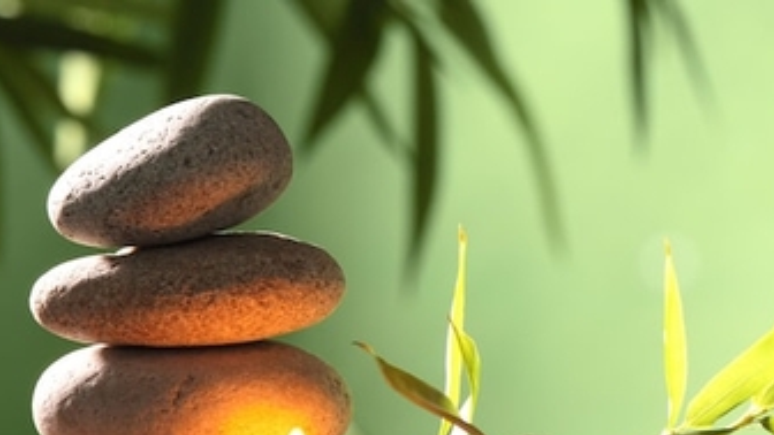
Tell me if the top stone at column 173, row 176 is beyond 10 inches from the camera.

yes

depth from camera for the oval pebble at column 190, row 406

approx. 25.7 inches

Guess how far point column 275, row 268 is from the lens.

approx. 25.9 inches

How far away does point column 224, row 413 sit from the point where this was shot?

approx. 25.8 inches

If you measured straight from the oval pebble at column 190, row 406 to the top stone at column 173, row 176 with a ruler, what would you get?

approx. 2.1 inches

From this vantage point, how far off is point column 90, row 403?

approx. 25.8 inches

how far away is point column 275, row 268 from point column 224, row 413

approx. 1.4 inches

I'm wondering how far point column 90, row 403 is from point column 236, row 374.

approx. 1.3 inches

